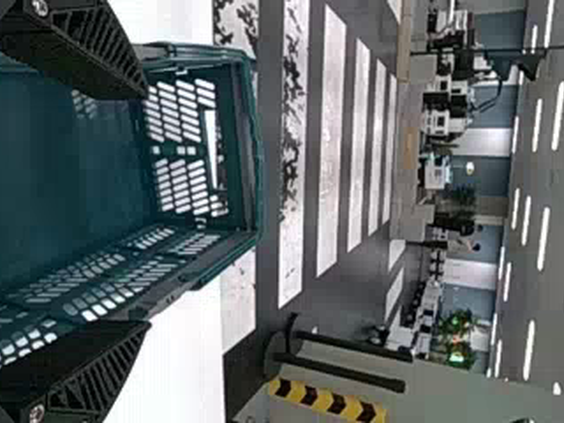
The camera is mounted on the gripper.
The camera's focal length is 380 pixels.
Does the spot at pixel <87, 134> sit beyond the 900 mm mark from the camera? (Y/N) N.
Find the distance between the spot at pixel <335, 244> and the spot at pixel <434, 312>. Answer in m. About 7.378 m.
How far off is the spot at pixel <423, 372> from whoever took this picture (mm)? About 2746 mm.
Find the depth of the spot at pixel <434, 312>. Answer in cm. About 984.1 cm.
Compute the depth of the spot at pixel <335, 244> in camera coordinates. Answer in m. About 3.745 m.
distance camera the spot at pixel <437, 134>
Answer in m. About 8.633 m.
